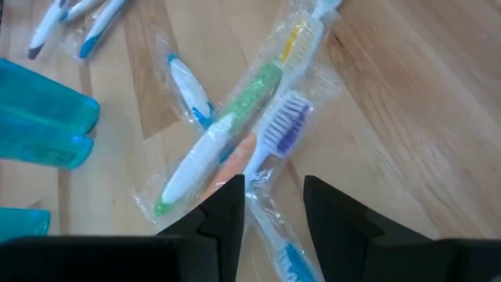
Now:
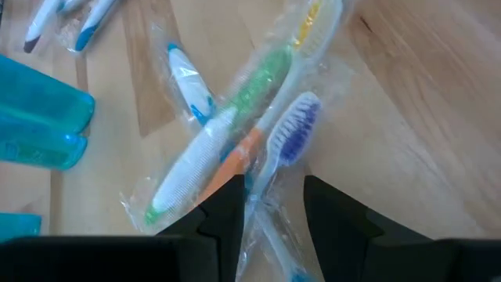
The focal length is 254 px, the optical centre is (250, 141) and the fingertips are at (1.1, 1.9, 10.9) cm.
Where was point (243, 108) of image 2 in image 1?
[240, 114]
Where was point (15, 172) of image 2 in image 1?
[18, 171]
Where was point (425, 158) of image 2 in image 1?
[384, 154]
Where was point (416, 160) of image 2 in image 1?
[378, 155]
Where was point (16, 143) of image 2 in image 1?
[32, 144]
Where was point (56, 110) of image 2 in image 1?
[64, 114]
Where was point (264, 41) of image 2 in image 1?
[257, 56]
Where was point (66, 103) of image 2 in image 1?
[73, 107]
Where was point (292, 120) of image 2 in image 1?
[286, 118]
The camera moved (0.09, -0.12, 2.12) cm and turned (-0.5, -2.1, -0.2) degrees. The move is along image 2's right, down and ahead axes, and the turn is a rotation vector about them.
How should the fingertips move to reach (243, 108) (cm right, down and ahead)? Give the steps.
Match in image 1: (240, 114)
Lens distortion: small
With the camera's turn undone = (240, 114) rotated by (0.5, 2.1, 0.2) degrees = (249, 112)
Disparity in x = 249 - 243 = 6 px, too small to triangulate
Estimated depth ~ 13.4 cm
Right of the camera = (x - centre x) * depth / focal length = (243 - 250) * 13.4 / 254 = -0.4 cm
Down from the camera = (y - centre y) * depth / focal length = (108 - 141) * 13.4 / 254 = -1.7 cm
Offset = (right, down, depth) - fingertips = (-0.4, -1.7, 13.4) - (1.1, 1.9, 10.9) = (-1.5, -3.6, 2.5) cm
Between the fingers? no
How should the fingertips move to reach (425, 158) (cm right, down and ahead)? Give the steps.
Match in image 1: (384, 154)
Lens distortion: small
With the camera's turn undone = (384, 154) rotated by (0.5, 2.1, 0.2) degrees = (396, 153)
Disparity in x = 396 - 425 = -29 px
Pixels from centre = 396 - 250 = 146 px
Depth = (focal length * move right - pixels from centre * move ahead) / disparity = (254 * 0.09 - 146 * 2.12) / (-29) = (22.86 - 309.52) / (-29) = -286.66 / (-29) = 9.9 cm
Right of the camera = (x - centre x) * depth / focal length = (425 - 250) * 9.9 / 254 = 6.8 cm
Down from the camera = (y - centre y) * depth / focal length = (158 - 141) * 9.9 / 254 = 0.7 cm
Offset = (right, down, depth) - fingertips = (6.8, 0.7, 9.9) - (1.1, 1.9, 10.9) = (5.7, -1.2, -1.0) cm
Between the fingers? no
